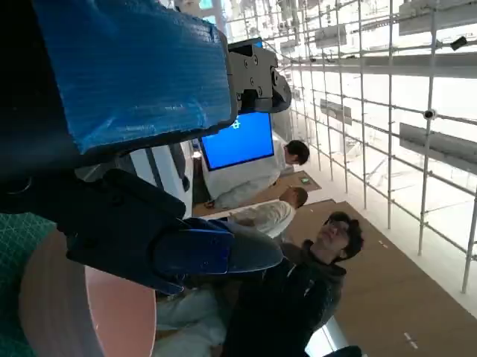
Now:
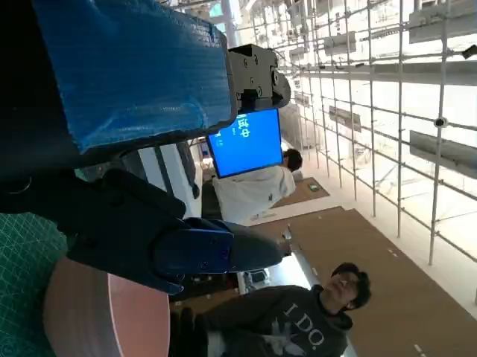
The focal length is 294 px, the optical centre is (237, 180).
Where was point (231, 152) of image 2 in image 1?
[221, 143]
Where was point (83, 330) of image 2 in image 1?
[59, 320]
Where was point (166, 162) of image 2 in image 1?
[155, 154]
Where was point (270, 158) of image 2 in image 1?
[261, 151]
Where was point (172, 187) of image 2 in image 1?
[161, 180]
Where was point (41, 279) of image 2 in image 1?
[16, 269]
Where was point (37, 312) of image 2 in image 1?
[12, 303]
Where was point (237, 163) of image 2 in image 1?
[227, 156]
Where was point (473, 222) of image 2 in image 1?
[461, 213]
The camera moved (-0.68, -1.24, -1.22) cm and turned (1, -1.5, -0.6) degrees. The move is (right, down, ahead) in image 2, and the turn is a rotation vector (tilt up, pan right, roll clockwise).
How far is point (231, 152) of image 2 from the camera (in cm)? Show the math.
In image 1: (221, 143)
Lens distortion: small
With the camera's turn undone = (221, 143) rotated by (-1, 1.5, 0.6) degrees = (229, 148)
Disparity in y = 148 − 152 = -4 px, too small to triangulate
Depth ≈ 136.8 cm
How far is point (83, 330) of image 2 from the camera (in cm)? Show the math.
In image 1: (59, 320)
Lens distortion: small
With the camera's turn undone = (59, 320) rotated by (-1, 1.5, 0.6) degrees = (66, 322)
Disparity in x = 66 − 83 = -17 px
Pixels from centre = 66 − 237 = -171 px
Depth = (focal length × move right − pixels from centre × move ahead) ÷ disparity = (294 × (-0.68) − (-171) × (-1.22)) ÷ (-17) = (-199.92 − 208.62) ÷ (-17) = -408.54 ÷ (-17) = 24.0 cm
